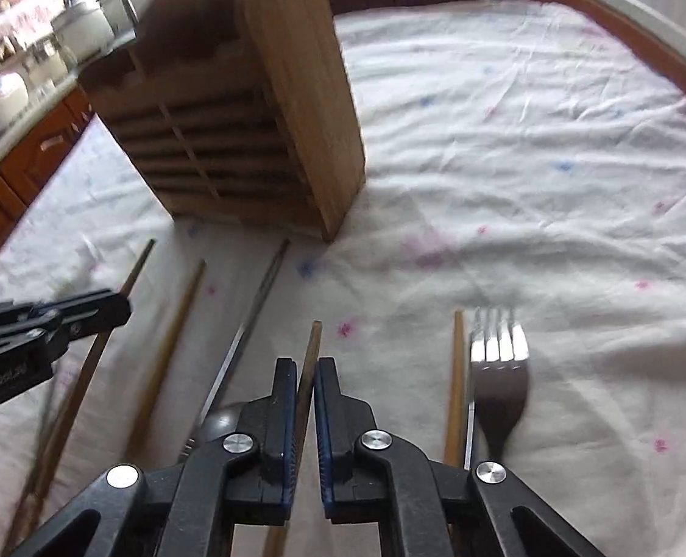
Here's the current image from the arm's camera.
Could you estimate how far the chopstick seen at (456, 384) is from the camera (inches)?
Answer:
5.8 inches
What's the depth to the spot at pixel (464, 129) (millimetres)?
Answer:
247 millimetres
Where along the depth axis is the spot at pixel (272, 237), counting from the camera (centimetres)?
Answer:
22.3 centimetres
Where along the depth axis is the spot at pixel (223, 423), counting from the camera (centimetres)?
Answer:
15.6 centimetres
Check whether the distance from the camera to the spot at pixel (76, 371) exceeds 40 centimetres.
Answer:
no
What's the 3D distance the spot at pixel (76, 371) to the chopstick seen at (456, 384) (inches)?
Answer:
8.9 inches
